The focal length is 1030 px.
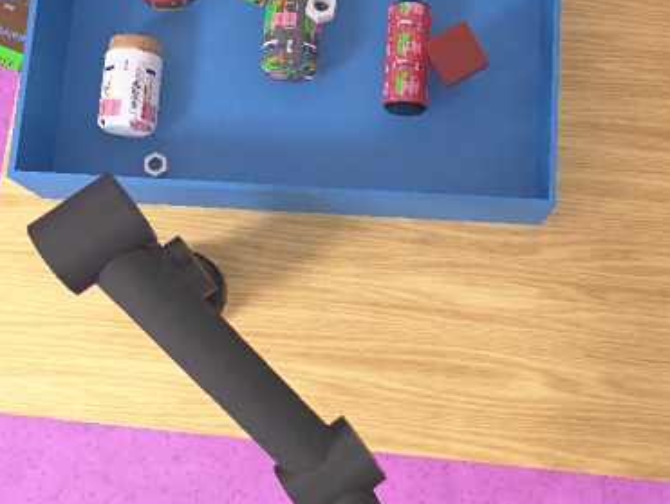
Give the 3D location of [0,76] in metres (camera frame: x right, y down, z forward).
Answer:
(-0.630, -0.333, 2.008)

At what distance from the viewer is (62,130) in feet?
4.221

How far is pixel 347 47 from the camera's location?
1.282 m

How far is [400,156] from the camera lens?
1258 mm

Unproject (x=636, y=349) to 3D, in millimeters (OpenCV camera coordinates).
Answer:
(358, 117, 1213)

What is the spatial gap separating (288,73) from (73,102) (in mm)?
270

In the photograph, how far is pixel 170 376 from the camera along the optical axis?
1.240 metres

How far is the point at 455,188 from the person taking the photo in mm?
1248

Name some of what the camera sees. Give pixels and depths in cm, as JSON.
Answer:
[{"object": "cube", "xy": [455, 55], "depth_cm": 117.0}, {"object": "jar", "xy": [291, 33], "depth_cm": 121.8}]

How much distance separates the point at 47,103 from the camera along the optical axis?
4.092 ft

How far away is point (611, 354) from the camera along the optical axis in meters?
1.213

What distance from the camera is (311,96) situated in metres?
1.275

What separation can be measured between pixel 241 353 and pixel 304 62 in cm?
42.2
